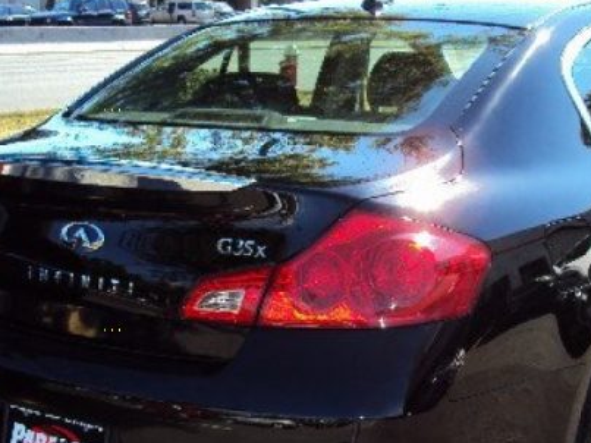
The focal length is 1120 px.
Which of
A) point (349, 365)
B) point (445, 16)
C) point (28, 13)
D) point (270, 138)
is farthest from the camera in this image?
point (28, 13)

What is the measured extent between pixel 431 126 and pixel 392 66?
1.76 feet

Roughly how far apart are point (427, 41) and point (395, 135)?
2.13ft

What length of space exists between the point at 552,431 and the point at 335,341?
0.67 m

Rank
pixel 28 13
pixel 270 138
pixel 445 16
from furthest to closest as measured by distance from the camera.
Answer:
pixel 28 13
pixel 445 16
pixel 270 138

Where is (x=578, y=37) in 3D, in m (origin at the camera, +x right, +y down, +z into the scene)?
(0.87, -0.57, 3.41)

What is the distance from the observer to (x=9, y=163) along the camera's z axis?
2935 mm

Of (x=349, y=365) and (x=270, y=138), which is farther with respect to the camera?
(x=270, y=138)

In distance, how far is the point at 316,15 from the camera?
3.89 meters

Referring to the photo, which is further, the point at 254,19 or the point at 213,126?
the point at 254,19

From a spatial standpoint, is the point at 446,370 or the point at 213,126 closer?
the point at 446,370

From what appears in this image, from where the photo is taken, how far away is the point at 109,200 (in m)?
2.68

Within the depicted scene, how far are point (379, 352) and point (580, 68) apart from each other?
1373 mm

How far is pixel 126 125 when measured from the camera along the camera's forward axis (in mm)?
3326

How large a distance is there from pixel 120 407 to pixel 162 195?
0.49m

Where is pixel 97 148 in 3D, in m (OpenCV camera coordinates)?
(-0.51, -0.19, 3.00)

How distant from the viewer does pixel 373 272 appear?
97.0 inches

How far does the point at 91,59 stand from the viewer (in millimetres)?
28488

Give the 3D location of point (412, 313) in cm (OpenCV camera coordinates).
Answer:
(26, 20, 244)

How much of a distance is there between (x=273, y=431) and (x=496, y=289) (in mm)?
610

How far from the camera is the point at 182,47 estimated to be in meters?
3.98

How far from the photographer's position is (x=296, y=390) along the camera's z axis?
2408 mm

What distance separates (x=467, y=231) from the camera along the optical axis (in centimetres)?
257
